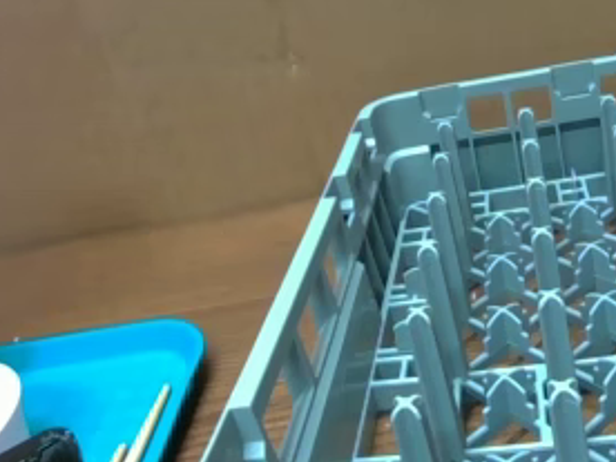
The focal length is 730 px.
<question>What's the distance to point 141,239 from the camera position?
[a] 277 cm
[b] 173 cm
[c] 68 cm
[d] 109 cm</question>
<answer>c</answer>
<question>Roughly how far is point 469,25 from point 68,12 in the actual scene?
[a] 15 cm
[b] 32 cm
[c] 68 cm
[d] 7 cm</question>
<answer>b</answer>
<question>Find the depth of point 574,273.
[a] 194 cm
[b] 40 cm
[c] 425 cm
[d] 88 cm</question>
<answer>b</answer>
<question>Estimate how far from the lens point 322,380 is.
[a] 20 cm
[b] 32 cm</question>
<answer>b</answer>
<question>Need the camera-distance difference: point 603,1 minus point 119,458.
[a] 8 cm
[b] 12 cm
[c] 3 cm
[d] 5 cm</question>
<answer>b</answer>
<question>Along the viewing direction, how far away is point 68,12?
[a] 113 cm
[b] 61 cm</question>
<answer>b</answer>
